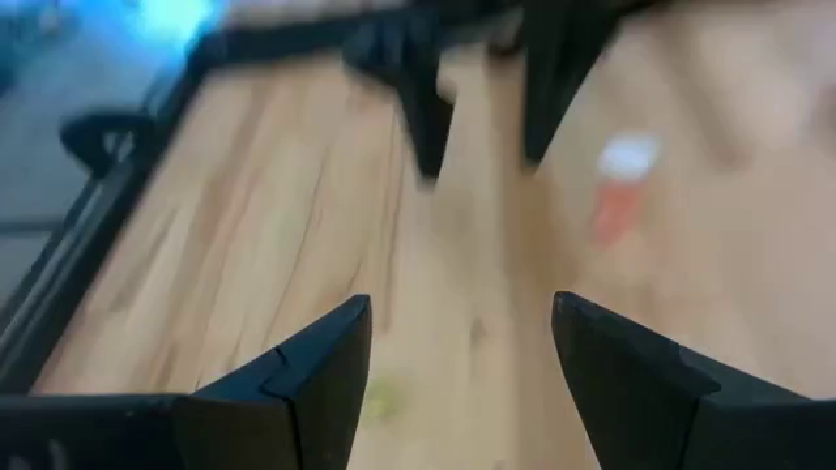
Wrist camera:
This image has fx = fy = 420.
Right or left: which way to slide the gripper toward the white cap at (631, 150)? -> Right, I think.
Checking: how far is the white cap at (631, 150) from my camera right now? Answer in cm. -> Estimated at 22.8 cm.
Report the white cap at (631, 150)'s offset above or below the gripper's aim line in the gripper's frame. Answer in cm. -> 2.3 cm up relative to the gripper axis.
